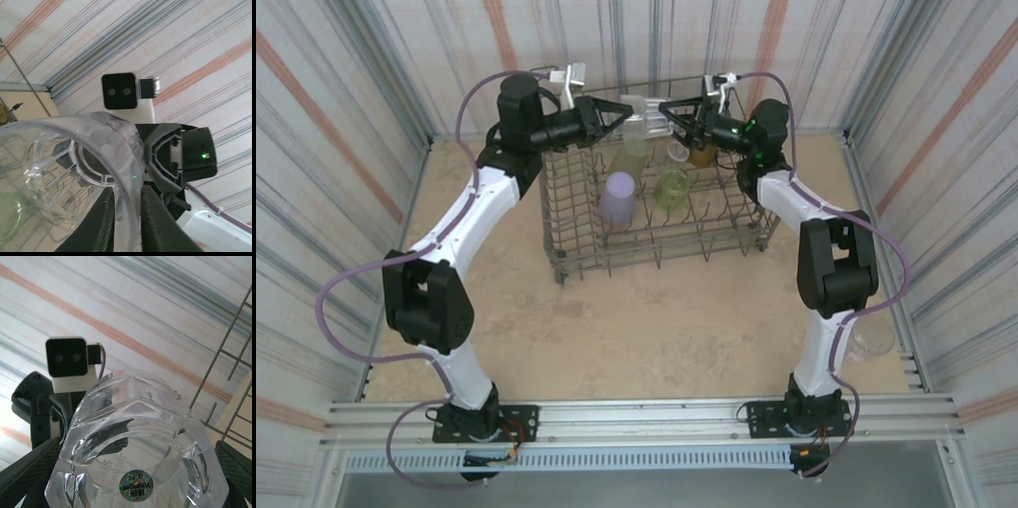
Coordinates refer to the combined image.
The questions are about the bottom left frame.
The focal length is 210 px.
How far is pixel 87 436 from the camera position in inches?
3.27

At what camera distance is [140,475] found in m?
0.080

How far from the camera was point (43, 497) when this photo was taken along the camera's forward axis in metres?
0.078

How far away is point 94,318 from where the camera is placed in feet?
2.387

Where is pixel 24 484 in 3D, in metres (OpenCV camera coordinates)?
(-0.034, 0.034, 0.070)

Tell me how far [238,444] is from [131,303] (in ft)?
1.804

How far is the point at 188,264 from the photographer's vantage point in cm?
57.3

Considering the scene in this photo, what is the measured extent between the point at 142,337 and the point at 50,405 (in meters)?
0.554

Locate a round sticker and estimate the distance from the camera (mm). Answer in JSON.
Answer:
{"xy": [136, 485], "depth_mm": 80}

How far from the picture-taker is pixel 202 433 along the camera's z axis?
8.2 cm

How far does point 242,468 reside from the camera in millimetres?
71

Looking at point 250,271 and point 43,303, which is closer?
point 250,271

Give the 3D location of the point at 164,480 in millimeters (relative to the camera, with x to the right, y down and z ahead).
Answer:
(15, 38, 79)

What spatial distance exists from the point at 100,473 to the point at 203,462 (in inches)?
1.58

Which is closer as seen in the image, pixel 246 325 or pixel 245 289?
pixel 245 289

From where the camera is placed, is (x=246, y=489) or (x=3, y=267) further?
(x=3, y=267)

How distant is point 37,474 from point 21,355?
0.776 metres

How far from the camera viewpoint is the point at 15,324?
2.435 ft
